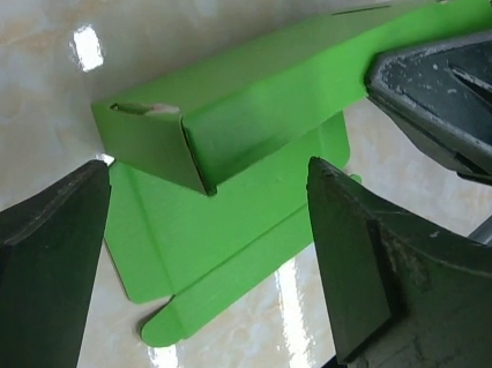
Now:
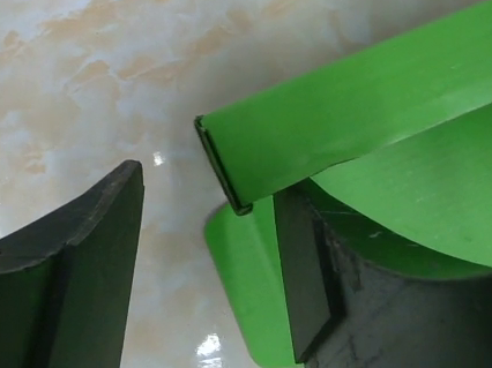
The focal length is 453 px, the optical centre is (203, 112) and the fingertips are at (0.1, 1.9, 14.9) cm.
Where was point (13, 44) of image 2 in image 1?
out of view
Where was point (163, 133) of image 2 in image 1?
[42, 103]
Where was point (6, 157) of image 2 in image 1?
out of view
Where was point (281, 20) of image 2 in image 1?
out of view
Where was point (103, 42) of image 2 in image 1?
out of view
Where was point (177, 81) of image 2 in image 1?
[53, 49]
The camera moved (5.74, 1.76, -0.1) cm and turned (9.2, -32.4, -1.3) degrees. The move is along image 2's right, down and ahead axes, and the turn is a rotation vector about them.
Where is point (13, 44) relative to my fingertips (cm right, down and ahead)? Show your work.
In image 1: out of view, so can't triangulate
Depth ≈ 18.3 cm
Right of the camera = (x - centre x) · depth / focal length = (13 - 203) · 18.3 / 453 = -7.7 cm
Down from the camera = (y - centre y) · depth / focal length = (44 - 112) · 18.3 / 453 = -2.7 cm
Offset = (right, down, depth) - fingertips = (-7.7, -2.7, 18.3) - (0.1, 1.9, 14.9) = (-7.8, -4.6, 3.4) cm
Is that point where the fingertips would close? no
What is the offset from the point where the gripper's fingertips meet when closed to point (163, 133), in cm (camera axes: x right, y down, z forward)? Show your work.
In image 1: (42, 103)
Lens distortion: small
Corrected for the turn = (42, 103) rotated by (-9.2, 32.4, 1.3) degrees = (306, 177)
Parallax in x = 306 - 163 = 143 px
Pixels from centre = 306 - 203 = 103 px
Depth = (focal length · move right - pixels from centre · move ahead) / parallax = (453 · 5.74 - 103 · (-0.1)) / 143 = (2600.22 - (-10.3)) / 143 = 2610.52 / 143 = 18.3 cm
Right of the camera = (x - centre x) · depth / focal length = (163 - 203) · 18.3 / 453 = -1.6 cm
Down from the camera = (y - centre y) · depth / focal length = (133 - 112) · 18.3 / 453 = 0.8 cm
Offset = (right, down, depth) - fingertips = (-1.6, 0.8, 18.3) - (0.1, 1.9, 14.9) = (-1.7, -1.1, 3.4) cm
Is that point where the fingertips would close? no
